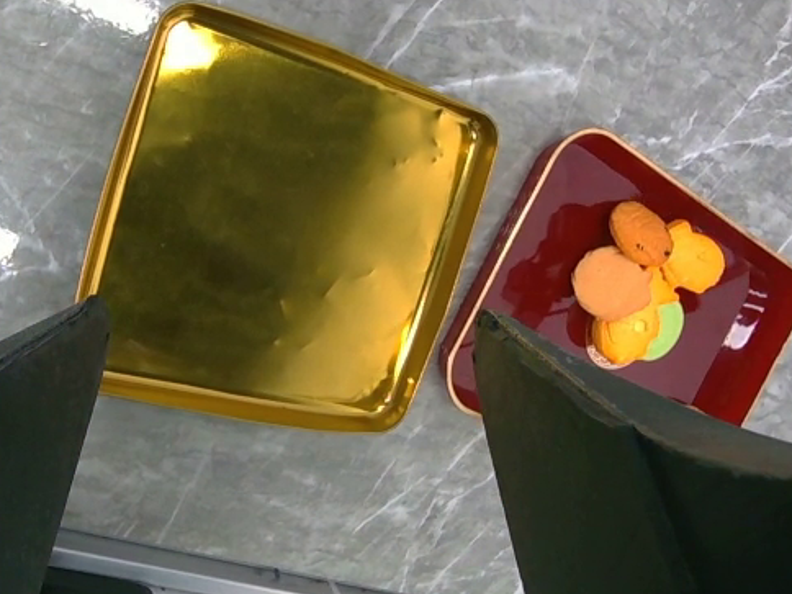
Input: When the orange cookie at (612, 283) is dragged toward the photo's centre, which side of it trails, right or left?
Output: right
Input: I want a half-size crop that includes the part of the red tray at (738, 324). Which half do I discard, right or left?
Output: left
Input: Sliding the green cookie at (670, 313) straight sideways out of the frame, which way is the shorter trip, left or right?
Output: right
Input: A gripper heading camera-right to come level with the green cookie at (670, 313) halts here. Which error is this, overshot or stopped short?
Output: stopped short
